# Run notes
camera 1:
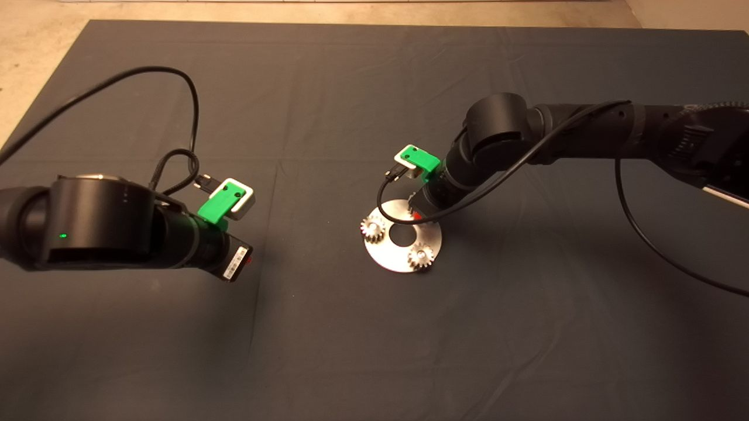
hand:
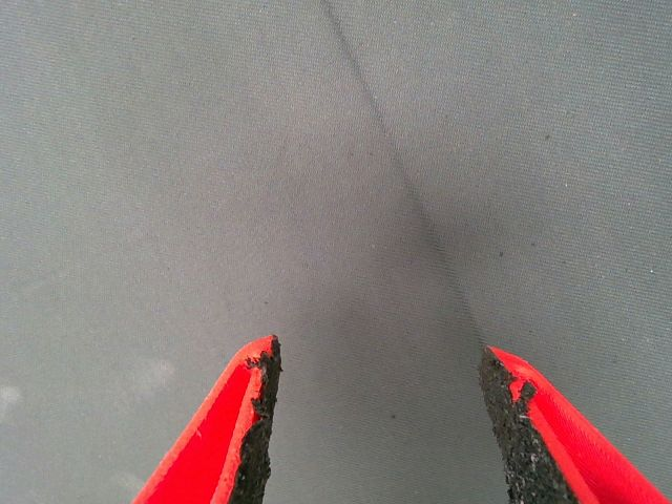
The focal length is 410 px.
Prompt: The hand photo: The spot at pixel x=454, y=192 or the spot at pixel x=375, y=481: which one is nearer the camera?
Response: The spot at pixel x=454, y=192

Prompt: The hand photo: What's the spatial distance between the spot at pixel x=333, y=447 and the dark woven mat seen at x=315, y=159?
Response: 118 millimetres

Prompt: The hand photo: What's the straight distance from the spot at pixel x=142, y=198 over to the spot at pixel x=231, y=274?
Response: 47 millimetres

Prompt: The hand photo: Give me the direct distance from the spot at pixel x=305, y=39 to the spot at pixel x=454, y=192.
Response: 76 millimetres

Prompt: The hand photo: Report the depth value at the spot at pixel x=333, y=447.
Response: 170 millimetres

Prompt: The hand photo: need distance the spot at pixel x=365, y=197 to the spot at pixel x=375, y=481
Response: 118 millimetres

